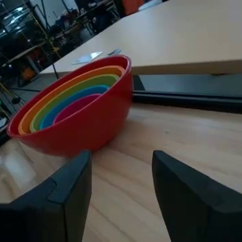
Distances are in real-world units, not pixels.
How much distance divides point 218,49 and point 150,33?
0.399 m

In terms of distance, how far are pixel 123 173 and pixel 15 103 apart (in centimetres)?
114.3

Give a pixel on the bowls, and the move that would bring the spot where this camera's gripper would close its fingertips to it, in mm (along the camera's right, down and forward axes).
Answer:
(79, 115), offset (-57, -27, 191)

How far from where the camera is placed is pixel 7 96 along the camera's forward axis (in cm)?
122.6

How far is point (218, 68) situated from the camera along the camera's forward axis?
15.97 inches

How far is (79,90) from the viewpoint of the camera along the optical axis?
0.489 metres

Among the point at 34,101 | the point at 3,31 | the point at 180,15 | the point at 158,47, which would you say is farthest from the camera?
the point at 3,31

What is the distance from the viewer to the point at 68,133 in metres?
0.308

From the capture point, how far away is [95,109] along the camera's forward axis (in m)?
0.309

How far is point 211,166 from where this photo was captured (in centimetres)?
26.0

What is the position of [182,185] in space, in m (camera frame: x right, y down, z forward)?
(0.020, 0.022, 0.075)

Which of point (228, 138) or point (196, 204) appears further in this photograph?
point (228, 138)

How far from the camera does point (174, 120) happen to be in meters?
0.364

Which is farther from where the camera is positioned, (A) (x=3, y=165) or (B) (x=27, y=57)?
(B) (x=27, y=57)

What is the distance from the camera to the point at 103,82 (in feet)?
1.492

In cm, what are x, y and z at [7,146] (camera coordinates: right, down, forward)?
(-34.5, 7.7, 63.1)

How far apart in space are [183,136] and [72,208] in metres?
0.277

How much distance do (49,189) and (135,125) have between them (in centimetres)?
34.2
